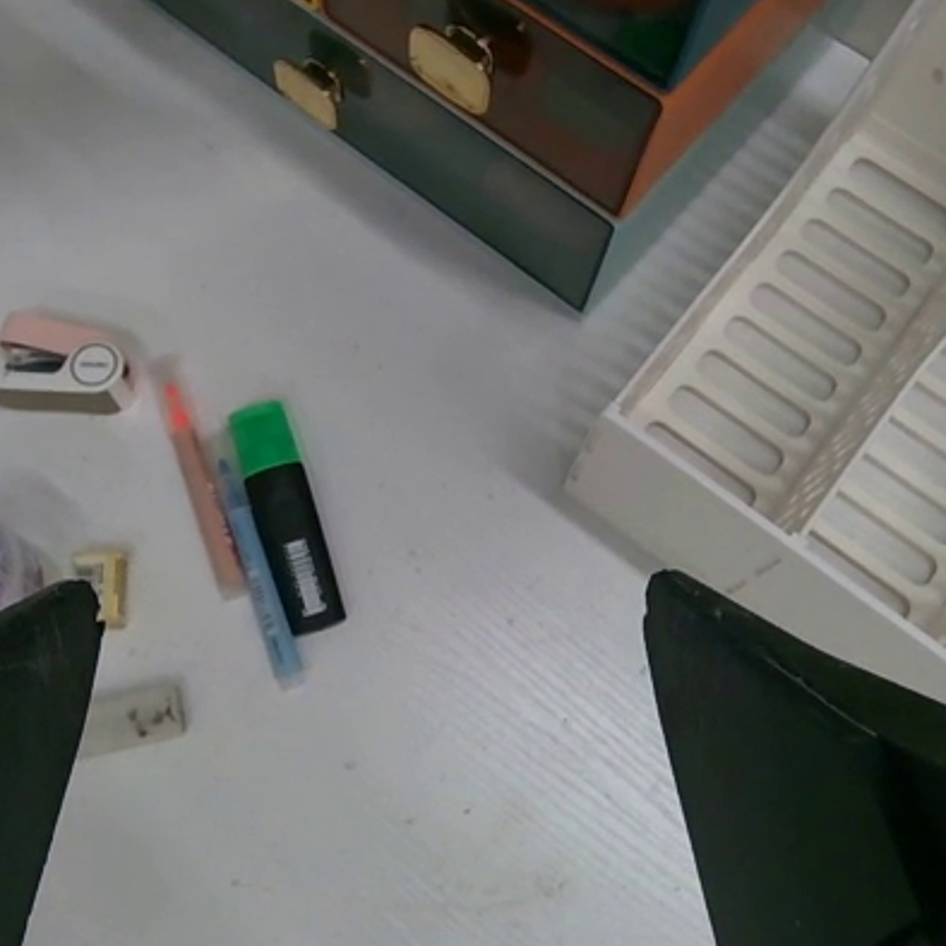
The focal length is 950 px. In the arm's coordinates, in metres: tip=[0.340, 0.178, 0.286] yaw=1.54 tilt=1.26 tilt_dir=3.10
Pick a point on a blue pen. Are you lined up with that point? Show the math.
Blue pen: at (241, 522)
Spot straight below the gripper: (384, 762)
Offset right in the picture ≈ -0.062 m
Offset up in the picture ≈ 0.100 m
Picture right, in the arm's axes = (cos(yaw), sin(yaw)) = (cos(1.54), sin(1.54)) = (0.031, 1.000)
Picture up, in the arm's axes = (-sin(yaw), cos(yaw)) = (-1.000, 0.031)
Move = offset right × picture right + offset up × picture up = -0.062 × (0.031, 1.000) + 0.100 × (-1.000, 0.031) = (-0.102, -0.059) m
Target = tip + move = (0.340, 0.178) + (-0.102, -0.059) = (0.238, 0.119) m
Length of the move = √((-0.102)² + (-0.059)²) = 0.118 m
Lined up (within 0.02 m)? 0.118 ≥ 0.02, so no
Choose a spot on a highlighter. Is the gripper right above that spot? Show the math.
Highlighter: at (272, 469)
Spot straight below the gripper: (384, 762)
Offset right in the picture ≈ -0.048 m
Offset up in the picture ≈ 0.123 m
Picture right, in the arm's axes = (cos(yaw), sin(yaw)) = (cos(1.54), sin(1.54)) = (0.031, 1.000)
Picture up, in the arm's axes = (-sin(yaw), cos(yaw)) = (-1.000, 0.031)
Move = offset right × picture right + offset up × picture up = -0.048 × (0.031, 1.000) + 0.123 × (-1.000, 0.031) = (-0.124, -0.044) m
Target = tip + move = (0.340, 0.178) + (-0.124, -0.044) = (0.216, 0.134) m
Length of the move = √((-0.124)² + (-0.044)²) = 0.132 m
Lined up (within 0.02 m)? 0.132 ≥ 0.02, so no
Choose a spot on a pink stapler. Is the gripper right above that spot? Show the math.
Pink stapler: at (66, 366)
Spot straight below the gripper: (384, 762)
Offset right in the picture ≈ -0.141 m
Offset up in the picture ≈ 0.168 m
Picture right, in the arm's axes = (cos(yaw), sin(yaw)) = (cos(1.54), sin(1.54)) = (0.031, 1.000)
Picture up, in the arm's axes = (-sin(yaw), cos(yaw)) = (-1.000, 0.031)
Move = offset right × picture right + offset up × picture up = -0.141 × (0.031, 1.000) + 0.168 × (-1.000, 0.031) = (-0.172, -0.136) m
Target = tip + move = (0.340, 0.178) + (-0.172, -0.136) = (0.168, 0.042) m
Length of the move = √((-0.172)² + (-0.136)²) = 0.219 m
Lined up (within 0.02 m)? 0.219 ≥ 0.02, so no
